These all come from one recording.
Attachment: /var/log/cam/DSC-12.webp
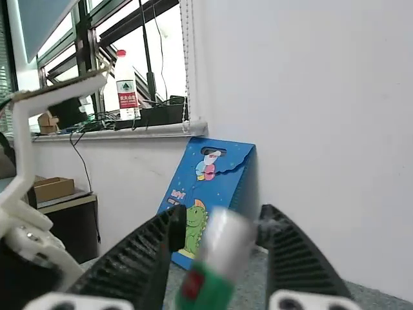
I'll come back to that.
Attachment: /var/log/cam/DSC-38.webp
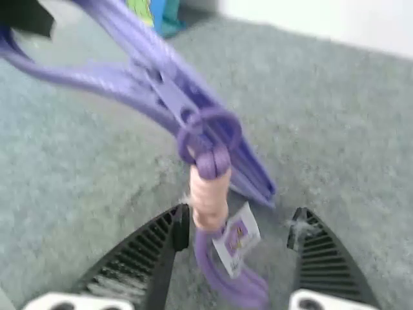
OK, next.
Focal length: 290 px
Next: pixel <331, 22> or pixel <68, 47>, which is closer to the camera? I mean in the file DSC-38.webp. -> Pixel <331, 22>
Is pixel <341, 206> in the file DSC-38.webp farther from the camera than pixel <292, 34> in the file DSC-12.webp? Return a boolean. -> False
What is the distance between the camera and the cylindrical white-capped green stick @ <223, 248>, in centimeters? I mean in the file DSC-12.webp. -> ~11.4 cm
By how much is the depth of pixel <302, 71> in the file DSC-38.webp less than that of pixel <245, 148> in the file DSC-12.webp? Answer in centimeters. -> 17.2 cm
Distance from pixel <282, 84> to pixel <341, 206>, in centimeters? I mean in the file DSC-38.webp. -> ~18.8 cm
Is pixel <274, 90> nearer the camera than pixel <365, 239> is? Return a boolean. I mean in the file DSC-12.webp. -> False
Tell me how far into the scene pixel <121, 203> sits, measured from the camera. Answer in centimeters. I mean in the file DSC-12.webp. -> ~101.2 cm
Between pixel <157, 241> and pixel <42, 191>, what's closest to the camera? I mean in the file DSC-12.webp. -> Pixel <157, 241>
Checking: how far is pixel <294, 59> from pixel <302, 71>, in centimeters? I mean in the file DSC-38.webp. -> ~3.1 cm
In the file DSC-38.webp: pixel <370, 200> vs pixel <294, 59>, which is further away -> Pixel <294, 59>
